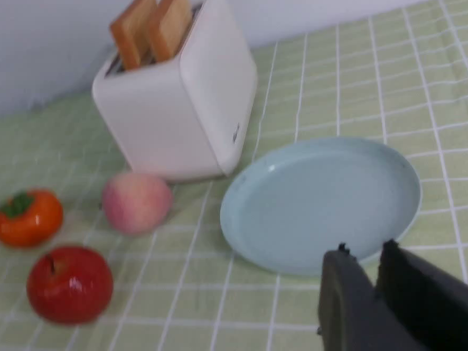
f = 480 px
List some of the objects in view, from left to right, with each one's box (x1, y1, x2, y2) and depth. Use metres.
- red apple: [26, 245, 113, 325], 0.435 m
- pink peach: [102, 172, 173, 235], 0.506 m
- light blue plate: [220, 137, 422, 275], 0.486 m

